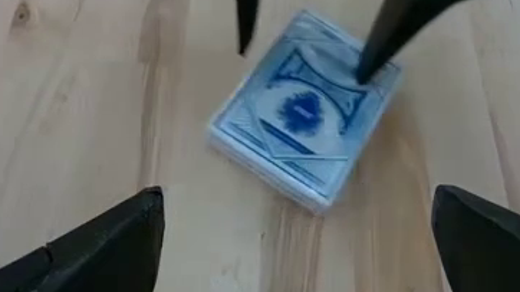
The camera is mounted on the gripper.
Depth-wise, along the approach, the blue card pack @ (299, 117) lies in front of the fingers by 11.2 cm.
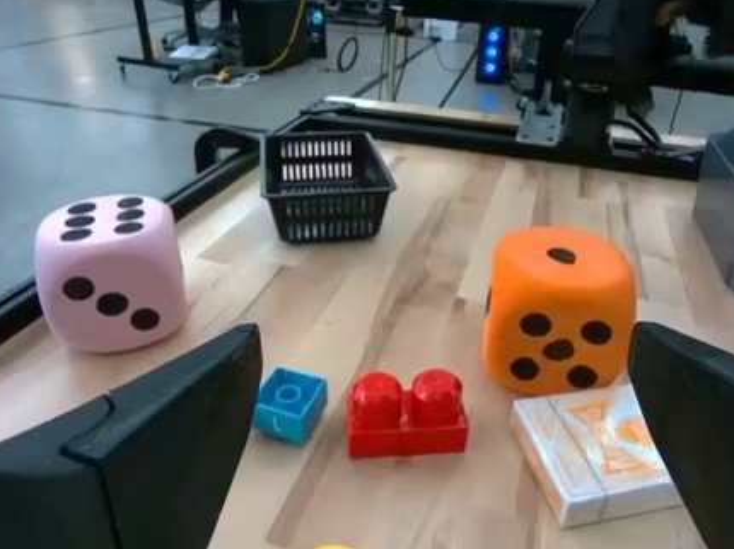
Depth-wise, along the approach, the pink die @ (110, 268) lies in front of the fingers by 20.5 cm.
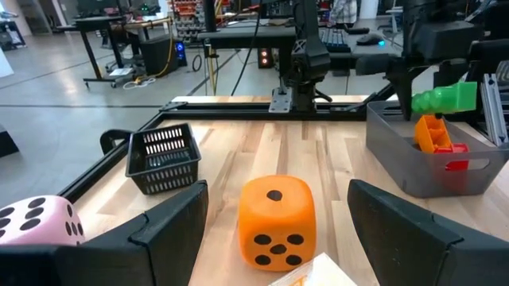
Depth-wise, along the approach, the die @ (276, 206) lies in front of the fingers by 13.2 cm.
